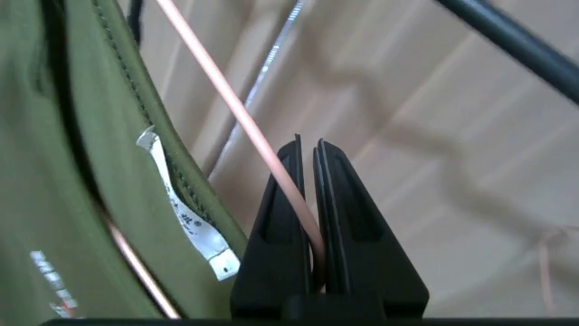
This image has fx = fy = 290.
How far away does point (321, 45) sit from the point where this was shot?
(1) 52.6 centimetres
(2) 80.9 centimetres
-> (1)
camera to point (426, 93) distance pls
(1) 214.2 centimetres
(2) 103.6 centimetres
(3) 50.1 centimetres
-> (3)
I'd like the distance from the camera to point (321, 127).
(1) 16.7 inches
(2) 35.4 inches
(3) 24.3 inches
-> (3)
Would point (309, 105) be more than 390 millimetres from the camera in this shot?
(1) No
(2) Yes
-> (2)
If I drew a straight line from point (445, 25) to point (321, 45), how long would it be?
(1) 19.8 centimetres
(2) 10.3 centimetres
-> (1)
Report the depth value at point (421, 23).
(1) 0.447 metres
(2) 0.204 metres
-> (1)
